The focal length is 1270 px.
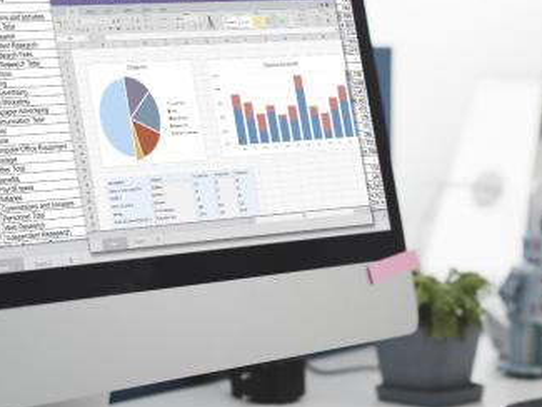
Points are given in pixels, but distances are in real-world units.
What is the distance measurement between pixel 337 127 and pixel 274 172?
0.10 meters

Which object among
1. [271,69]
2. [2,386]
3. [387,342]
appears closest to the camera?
[2,386]

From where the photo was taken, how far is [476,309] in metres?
1.42

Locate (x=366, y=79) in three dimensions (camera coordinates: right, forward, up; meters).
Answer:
(0.10, 1.27, 0.12)

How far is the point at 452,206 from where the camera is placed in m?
2.01

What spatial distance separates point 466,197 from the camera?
6.54ft

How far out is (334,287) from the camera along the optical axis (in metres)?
1.21

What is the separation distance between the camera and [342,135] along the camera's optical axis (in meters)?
1.25

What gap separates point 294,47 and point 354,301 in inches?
9.9

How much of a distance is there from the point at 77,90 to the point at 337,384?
0.64m

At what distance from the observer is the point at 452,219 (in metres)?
2.01

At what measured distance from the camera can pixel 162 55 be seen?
1.14 m

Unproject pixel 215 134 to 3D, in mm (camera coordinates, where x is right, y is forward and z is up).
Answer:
(-50, 1155, 62)

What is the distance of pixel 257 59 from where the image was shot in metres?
1.20

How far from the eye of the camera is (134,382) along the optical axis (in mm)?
1061

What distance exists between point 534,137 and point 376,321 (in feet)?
2.30

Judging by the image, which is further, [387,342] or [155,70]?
[387,342]

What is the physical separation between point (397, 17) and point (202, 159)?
826 millimetres

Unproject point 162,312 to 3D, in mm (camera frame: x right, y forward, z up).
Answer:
(-92, 1084, -93)

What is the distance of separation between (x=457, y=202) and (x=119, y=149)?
101 cm

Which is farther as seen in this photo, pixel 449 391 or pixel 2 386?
pixel 449 391

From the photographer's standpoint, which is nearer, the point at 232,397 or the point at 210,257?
the point at 210,257

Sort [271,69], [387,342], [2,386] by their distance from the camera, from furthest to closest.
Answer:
[387,342]
[271,69]
[2,386]
